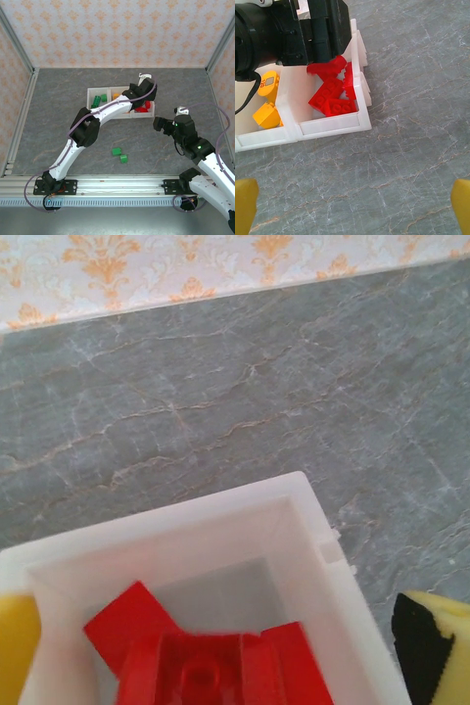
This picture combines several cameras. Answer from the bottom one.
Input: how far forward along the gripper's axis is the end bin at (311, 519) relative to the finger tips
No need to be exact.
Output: 5 cm.
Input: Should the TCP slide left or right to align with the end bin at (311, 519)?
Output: Right.
